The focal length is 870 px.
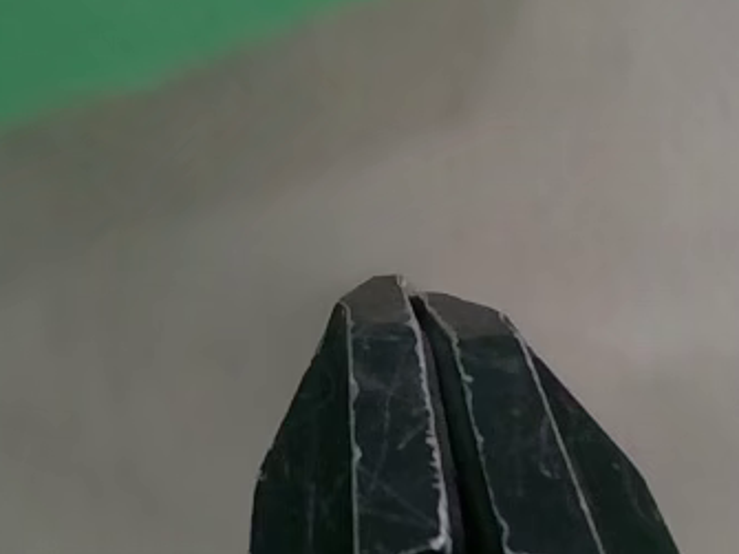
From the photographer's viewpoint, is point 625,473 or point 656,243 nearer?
point 625,473

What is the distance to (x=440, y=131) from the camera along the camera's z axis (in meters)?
0.114

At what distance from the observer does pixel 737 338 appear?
0.111m

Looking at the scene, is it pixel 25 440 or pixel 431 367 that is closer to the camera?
pixel 431 367

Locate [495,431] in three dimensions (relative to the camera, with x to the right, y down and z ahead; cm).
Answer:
(1.0, 1.2, 6.8)

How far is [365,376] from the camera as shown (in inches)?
2.83

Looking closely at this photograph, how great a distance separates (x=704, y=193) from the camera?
0.114 metres

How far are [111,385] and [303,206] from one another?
3.3cm

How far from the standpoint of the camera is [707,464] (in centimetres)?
10.8

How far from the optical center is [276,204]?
0.112 m

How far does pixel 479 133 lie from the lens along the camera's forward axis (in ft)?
0.375

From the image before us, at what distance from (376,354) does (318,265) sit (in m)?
0.039

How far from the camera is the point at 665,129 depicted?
115 mm

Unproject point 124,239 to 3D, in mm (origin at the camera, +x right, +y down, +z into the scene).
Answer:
(-32, -5, 111)

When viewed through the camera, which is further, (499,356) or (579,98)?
(579,98)

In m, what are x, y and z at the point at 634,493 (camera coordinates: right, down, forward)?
(0.020, 0.016, 0.066)

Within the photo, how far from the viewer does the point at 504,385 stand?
0.072 metres

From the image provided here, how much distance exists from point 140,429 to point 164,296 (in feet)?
0.054

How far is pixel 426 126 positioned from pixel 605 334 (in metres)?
0.035

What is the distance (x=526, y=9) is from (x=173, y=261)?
5.8 cm
